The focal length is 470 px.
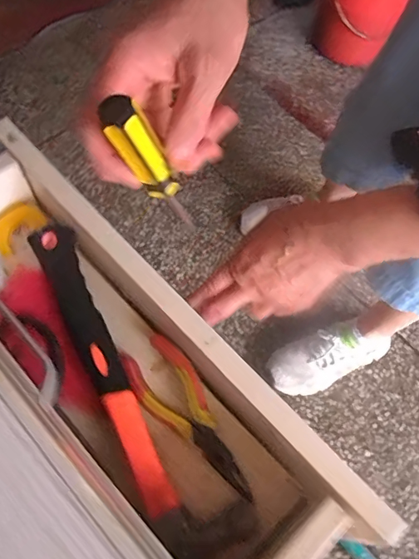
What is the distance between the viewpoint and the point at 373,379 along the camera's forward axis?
3.169 ft

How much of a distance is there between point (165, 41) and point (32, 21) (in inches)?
63.54

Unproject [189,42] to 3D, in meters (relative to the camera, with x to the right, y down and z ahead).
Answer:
(-0.011, -0.134, 0.265)

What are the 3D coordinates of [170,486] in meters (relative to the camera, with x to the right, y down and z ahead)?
(-0.032, 0.170, 0.388)

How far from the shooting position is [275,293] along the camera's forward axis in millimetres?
412

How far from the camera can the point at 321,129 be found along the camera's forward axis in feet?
4.12

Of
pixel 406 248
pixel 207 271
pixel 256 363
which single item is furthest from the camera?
pixel 207 271

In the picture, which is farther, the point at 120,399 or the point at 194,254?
the point at 194,254

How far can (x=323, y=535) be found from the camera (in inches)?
12.99

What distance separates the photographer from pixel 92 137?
27.0cm

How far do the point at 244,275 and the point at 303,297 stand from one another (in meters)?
0.06

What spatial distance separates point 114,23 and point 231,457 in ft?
4.59

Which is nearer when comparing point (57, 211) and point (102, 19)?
point (57, 211)

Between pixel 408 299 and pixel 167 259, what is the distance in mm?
544

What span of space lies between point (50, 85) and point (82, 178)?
1.192 ft

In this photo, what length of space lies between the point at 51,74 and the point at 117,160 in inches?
48.62

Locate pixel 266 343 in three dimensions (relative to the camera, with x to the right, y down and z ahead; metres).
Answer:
(0.115, 0.128, 0.944)

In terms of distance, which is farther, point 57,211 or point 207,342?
point 57,211

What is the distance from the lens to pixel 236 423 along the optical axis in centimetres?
41.1

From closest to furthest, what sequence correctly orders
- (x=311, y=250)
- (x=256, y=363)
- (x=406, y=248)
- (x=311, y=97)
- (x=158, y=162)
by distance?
(x=158, y=162)
(x=406, y=248)
(x=311, y=250)
(x=256, y=363)
(x=311, y=97)

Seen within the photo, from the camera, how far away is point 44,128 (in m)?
1.23

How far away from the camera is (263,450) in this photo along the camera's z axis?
405 mm

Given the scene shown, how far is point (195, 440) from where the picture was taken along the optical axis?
405mm
